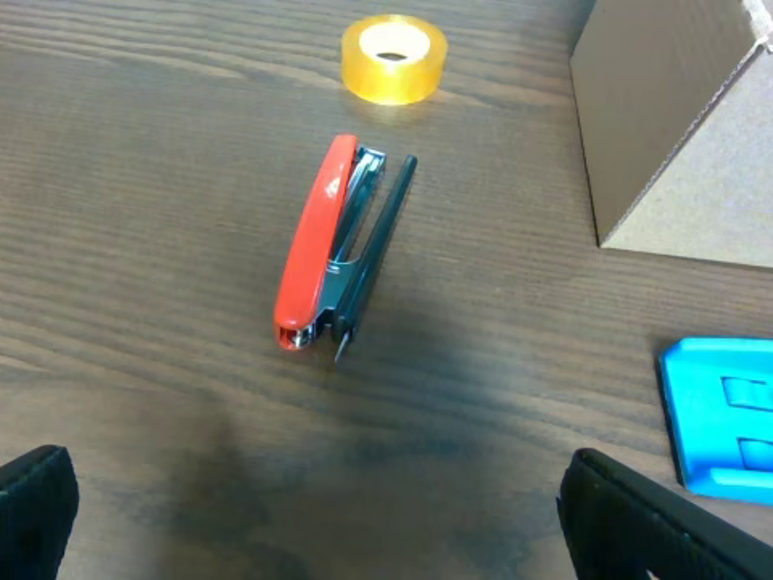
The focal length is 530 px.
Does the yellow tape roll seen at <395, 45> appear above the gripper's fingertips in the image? Yes.
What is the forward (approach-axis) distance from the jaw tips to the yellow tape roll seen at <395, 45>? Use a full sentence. Depth-wise, along the approach, the yellow tape roll seen at <395, 45> lies in front of the fingers by 9.5 in.
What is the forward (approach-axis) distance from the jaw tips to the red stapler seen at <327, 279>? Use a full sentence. Depth-wise, along the approach, the red stapler seen at <327, 279> lies in front of the fingers by 4.3 in.
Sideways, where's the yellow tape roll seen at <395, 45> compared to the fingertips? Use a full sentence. Lining my fingers up with the yellow tape roll seen at <395, 45> takes a sideways move of 1.7 in to the right.
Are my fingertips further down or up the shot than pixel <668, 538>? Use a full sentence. The fingertips are further up in the shot.
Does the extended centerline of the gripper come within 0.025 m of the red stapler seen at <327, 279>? yes
